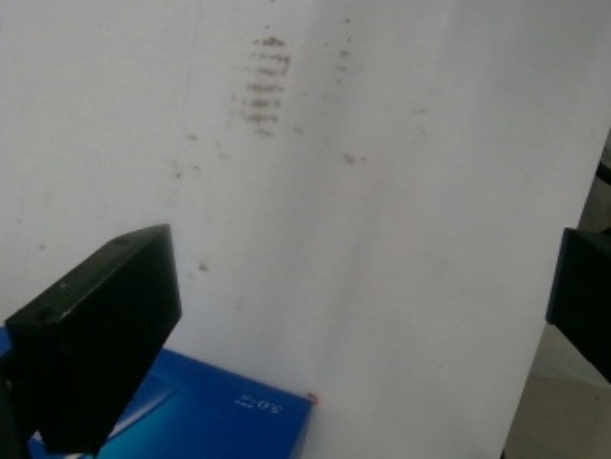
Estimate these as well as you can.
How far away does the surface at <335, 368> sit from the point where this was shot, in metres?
Maybe 0.317 metres.
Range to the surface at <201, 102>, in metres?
Looks like 0.321 metres.
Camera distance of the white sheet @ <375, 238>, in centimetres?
It's roughly 30.1 centimetres from the lens.
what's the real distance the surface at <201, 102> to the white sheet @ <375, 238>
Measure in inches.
It comes to 6.6 inches.
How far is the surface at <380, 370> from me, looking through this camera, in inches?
12.2 inches.
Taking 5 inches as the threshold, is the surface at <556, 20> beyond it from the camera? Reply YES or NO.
YES
